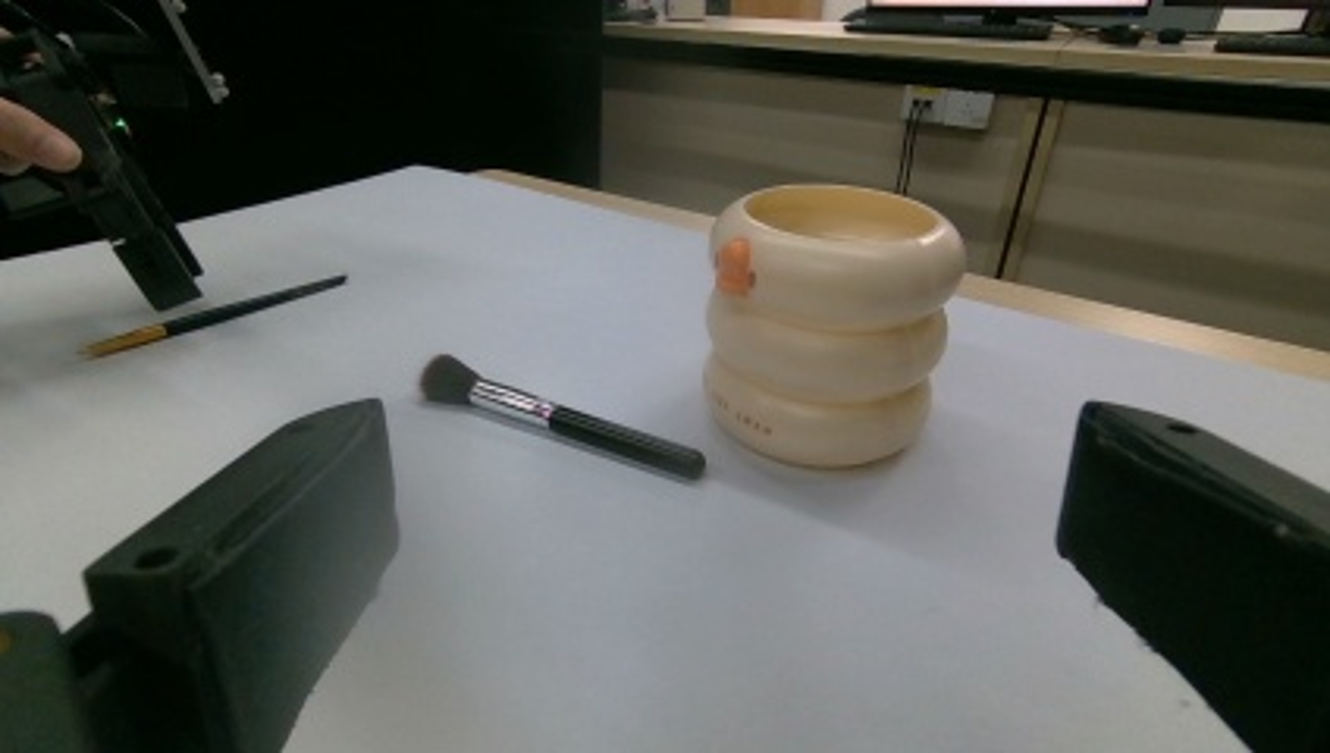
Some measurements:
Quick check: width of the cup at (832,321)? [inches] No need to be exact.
4 in

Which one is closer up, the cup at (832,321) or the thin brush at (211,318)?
the cup

